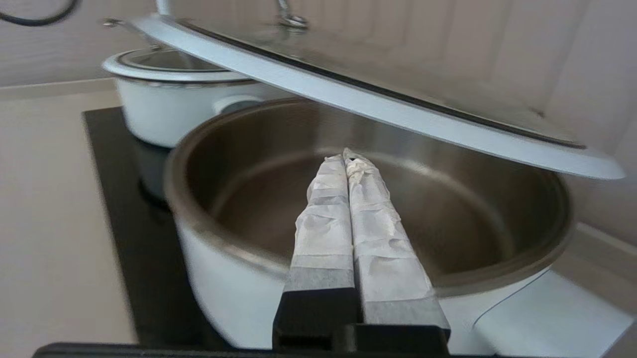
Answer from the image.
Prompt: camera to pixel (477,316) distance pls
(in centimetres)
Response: I'd say 18 centimetres.

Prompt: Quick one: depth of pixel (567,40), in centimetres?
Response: About 33 centimetres.

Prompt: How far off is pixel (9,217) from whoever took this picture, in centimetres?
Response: It's roughly 35 centimetres from the lens.

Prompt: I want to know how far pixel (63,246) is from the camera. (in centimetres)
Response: The depth is 32 centimetres.

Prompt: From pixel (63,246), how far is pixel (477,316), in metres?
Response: I get 0.37 metres.

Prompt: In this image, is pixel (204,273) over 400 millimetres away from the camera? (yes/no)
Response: No.

